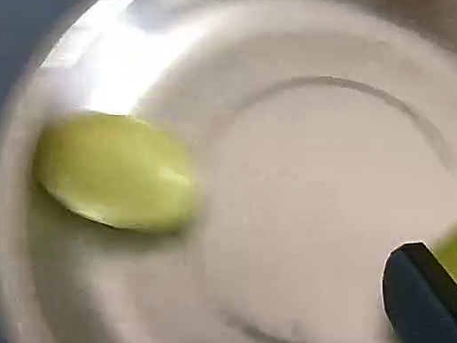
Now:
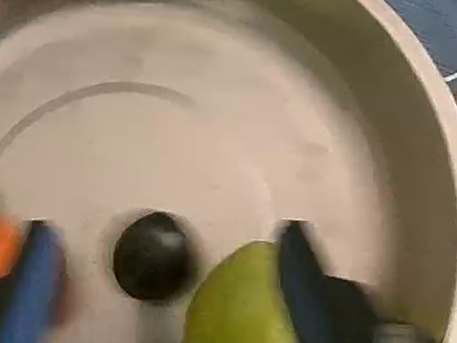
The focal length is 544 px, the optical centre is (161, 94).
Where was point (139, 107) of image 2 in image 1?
[357, 104]
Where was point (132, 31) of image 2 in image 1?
[350, 37]
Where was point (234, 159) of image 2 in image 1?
[435, 160]
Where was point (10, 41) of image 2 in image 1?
[235, 21]
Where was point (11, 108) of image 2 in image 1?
[234, 84]
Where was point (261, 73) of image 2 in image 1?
out of view
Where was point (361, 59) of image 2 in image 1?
out of view
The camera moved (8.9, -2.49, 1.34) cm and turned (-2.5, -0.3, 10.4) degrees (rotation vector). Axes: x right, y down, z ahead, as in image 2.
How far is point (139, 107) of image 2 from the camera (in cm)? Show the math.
Match in image 1: (357, 104)
Lens distortion: too large to triangulate
Estimated depth: about 20.1 cm
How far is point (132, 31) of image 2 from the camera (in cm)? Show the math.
Match in image 1: (350, 37)
Lens distortion: too large to triangulate
Estimated depth: about 21.3 cm
